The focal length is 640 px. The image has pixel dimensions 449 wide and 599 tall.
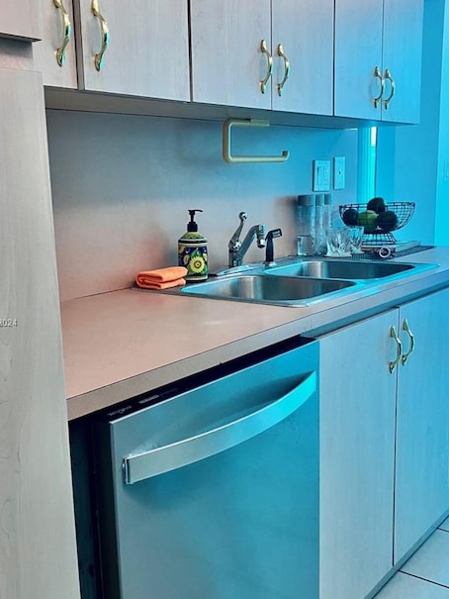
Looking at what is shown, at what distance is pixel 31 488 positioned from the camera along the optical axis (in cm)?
69

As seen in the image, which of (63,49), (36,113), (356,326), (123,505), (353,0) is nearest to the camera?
(36,113)

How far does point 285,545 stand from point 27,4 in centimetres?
107

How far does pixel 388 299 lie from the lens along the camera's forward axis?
168 centimetres

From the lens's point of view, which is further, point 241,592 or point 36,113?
point 241,592

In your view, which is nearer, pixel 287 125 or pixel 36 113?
pixel 36 113

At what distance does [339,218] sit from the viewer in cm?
253

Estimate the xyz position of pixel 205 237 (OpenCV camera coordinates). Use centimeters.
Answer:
(-6, -19, 200)

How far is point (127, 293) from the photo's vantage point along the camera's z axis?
5.49ft

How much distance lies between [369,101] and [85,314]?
1274mm

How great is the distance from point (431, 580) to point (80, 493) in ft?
4.66

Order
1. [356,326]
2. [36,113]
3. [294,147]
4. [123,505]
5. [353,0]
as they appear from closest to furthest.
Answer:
[36,113] < [123,505] < [356,326] < [353,0] < [294,147]

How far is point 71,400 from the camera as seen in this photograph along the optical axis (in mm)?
835

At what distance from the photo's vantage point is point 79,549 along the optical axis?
35.4 inches

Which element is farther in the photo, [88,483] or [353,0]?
[353,0]

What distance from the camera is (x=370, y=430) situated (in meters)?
1.64

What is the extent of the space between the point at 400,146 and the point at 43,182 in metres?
3.15

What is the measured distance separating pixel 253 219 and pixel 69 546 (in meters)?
1.60

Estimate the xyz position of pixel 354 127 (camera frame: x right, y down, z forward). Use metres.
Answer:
(0.51, -0.68, 2.58)

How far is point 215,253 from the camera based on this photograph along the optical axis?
2.05 meters

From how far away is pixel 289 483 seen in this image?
1292mm

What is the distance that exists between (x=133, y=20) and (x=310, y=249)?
131 cm

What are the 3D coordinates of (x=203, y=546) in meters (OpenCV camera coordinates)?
(-0.04, 0.41, 1.06)
